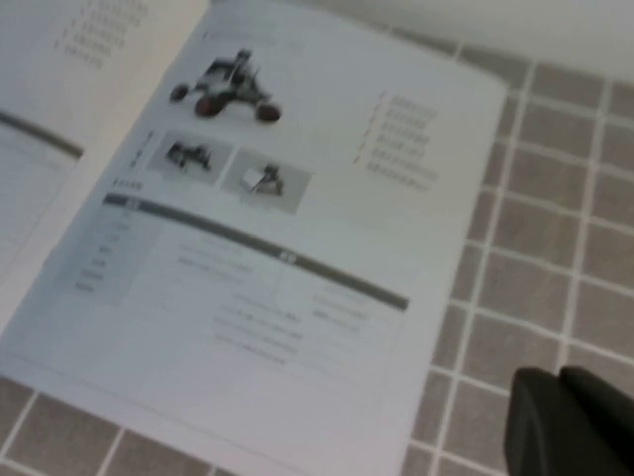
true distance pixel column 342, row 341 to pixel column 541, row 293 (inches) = 5
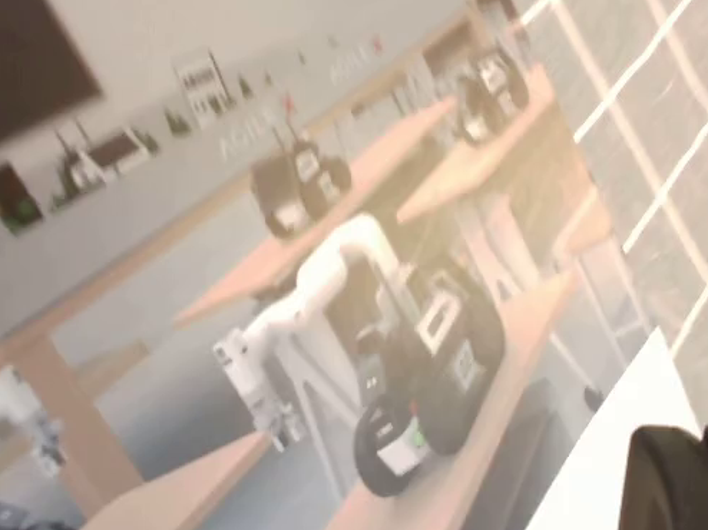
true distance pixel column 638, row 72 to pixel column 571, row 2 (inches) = 2
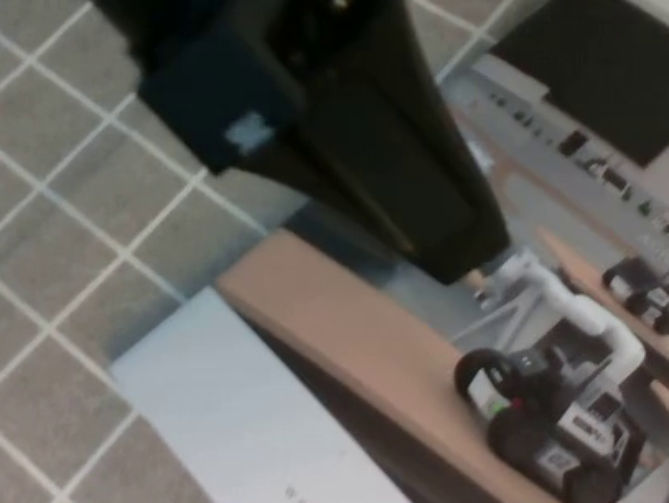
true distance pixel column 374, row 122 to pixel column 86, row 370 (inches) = 7
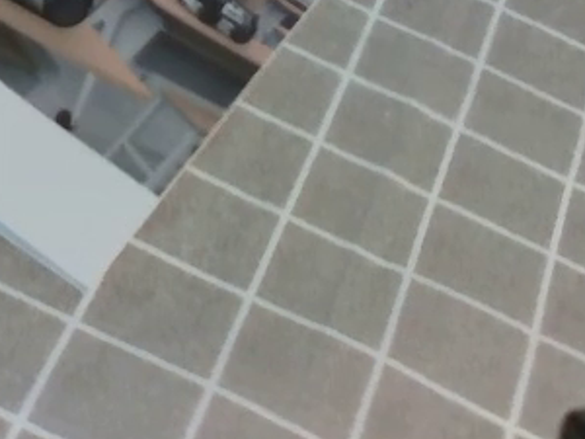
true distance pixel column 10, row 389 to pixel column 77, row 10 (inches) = 6
